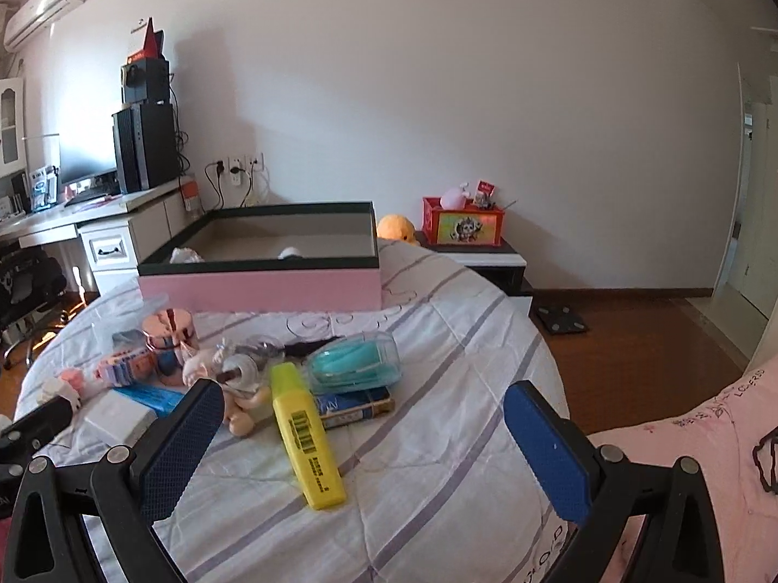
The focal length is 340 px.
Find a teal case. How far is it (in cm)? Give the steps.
Pixel: (357, 361)
Edges: (347, 336), (355, 391)
Apparent span = sqrt((355 - 347)**2 + (391 - 336)**2) = 56 px
Real span ~ 4.0 cm
Distance from the camera = focal length * real span / apparent span = 340 * 4.0 / 56 = 24.3 cm
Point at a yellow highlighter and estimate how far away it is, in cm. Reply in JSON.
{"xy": [308, 443], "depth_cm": 17.7}
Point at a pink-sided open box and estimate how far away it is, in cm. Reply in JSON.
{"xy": [264, 286], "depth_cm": 33.2}
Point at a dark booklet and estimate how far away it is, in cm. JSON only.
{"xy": [357, 405], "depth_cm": 21.5}
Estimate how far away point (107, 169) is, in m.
1.225
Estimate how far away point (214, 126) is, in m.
1.325
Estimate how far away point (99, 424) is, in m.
0.169
